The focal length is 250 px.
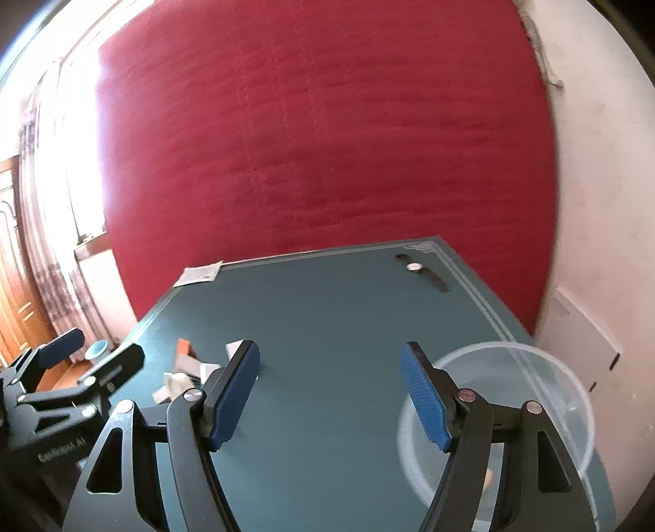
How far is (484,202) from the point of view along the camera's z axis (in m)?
0.61

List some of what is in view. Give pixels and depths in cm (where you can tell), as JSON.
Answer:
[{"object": "red mattress", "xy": [328, 143], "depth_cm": 58.9}, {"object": "paper slip", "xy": [199, 274], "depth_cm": 67.0}, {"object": "wristwatch", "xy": [422, 272], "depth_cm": 50.0}, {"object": "clear bowl", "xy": [545, 381]}]

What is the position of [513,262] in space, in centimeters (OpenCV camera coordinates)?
(61.2, -5.0, 67.5)

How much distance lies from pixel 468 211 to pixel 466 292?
1.103ft

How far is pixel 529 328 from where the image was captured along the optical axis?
786 mm

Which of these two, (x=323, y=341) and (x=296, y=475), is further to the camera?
(x=323, y=341)

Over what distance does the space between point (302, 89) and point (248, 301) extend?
55.4 centimetres

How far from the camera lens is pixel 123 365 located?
101mm

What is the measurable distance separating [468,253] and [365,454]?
0.66 meters

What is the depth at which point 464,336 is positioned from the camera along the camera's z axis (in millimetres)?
324

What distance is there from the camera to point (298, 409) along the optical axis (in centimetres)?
26.8

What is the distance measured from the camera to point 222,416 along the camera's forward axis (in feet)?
0.22

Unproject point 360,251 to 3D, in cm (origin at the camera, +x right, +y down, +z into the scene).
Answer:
(8.3, -6.8, 64.8)

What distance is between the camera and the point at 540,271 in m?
0.68

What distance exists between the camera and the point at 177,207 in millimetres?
678

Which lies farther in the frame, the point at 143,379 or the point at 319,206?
the point at 319,206

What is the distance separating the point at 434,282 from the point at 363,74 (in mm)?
554

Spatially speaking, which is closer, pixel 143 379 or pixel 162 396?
pixel 162 396
